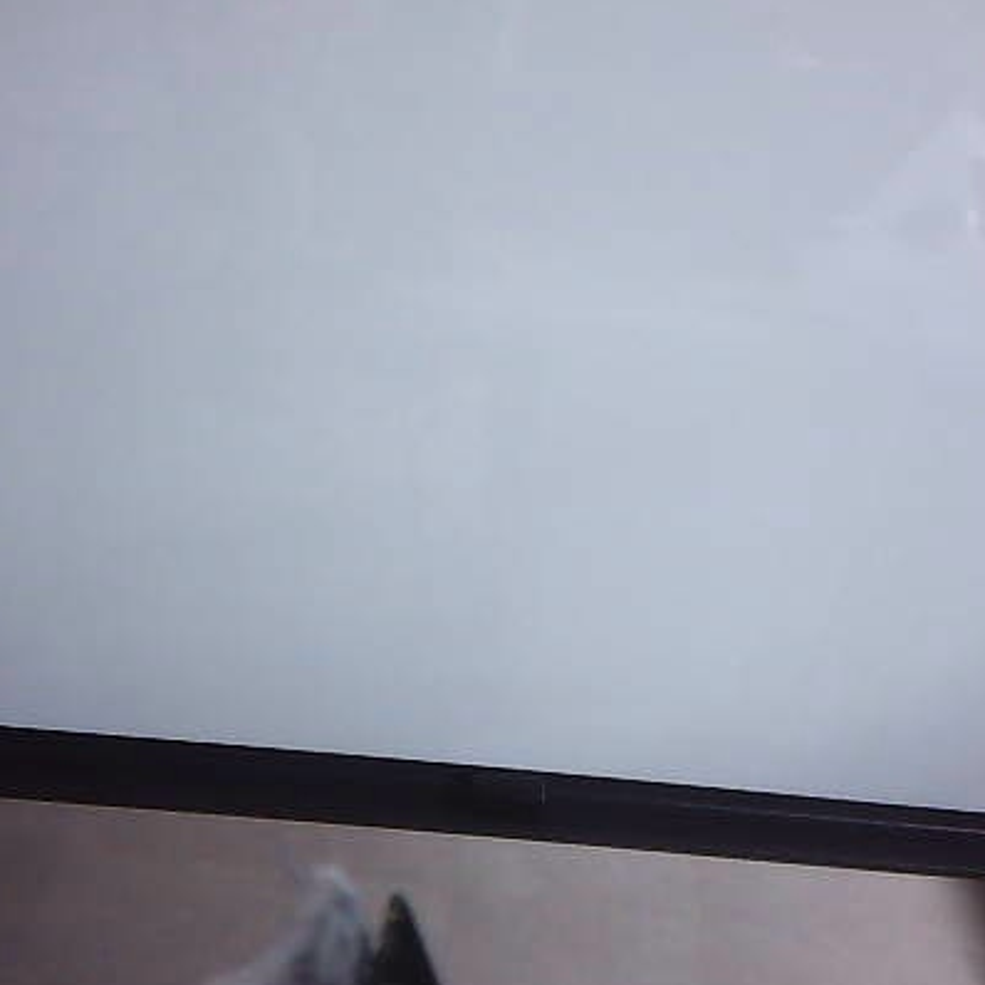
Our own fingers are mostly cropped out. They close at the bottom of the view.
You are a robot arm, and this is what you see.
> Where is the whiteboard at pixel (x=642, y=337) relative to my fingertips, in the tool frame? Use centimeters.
right by 6.6 centimeters, then down by 6.7 centimeters, then forward by 31.3 centimeters
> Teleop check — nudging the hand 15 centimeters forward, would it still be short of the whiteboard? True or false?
true
